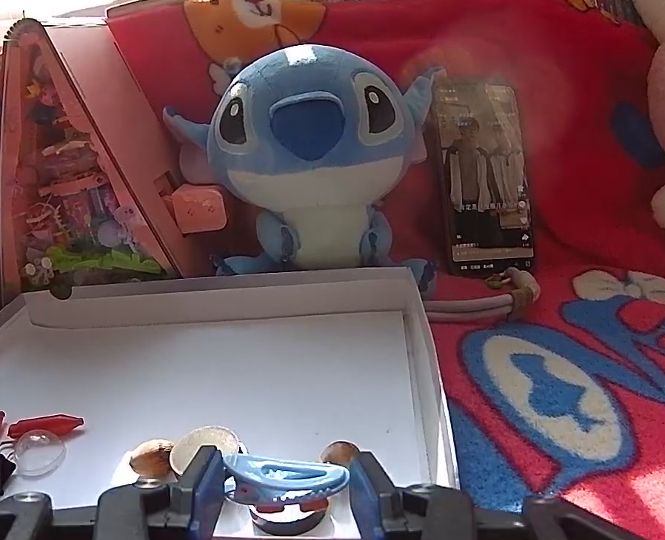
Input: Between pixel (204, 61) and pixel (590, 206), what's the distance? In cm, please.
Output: 36.1
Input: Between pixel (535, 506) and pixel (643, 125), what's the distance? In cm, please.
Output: 48.0
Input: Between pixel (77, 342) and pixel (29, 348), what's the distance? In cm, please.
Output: 4.0
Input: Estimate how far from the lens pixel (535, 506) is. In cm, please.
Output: 8.4
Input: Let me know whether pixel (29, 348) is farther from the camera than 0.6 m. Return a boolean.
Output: False
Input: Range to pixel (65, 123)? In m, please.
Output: 0.374
